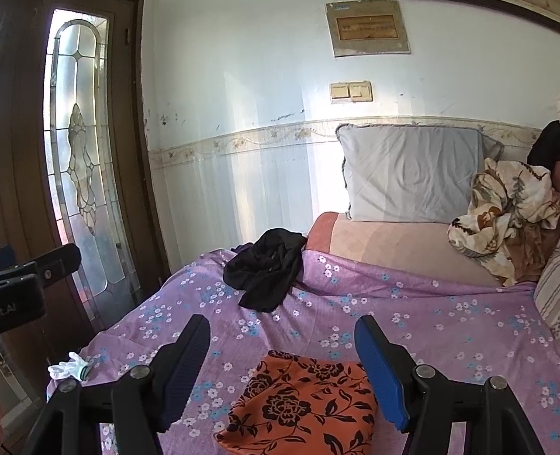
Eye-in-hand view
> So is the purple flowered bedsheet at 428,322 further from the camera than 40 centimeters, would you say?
Yep
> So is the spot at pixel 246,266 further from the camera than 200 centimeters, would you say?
Nope
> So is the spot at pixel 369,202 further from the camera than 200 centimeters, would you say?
Nope
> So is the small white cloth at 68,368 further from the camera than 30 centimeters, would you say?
Yep
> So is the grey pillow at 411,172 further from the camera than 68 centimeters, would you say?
Yep
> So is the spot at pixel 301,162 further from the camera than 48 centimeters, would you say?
Yep
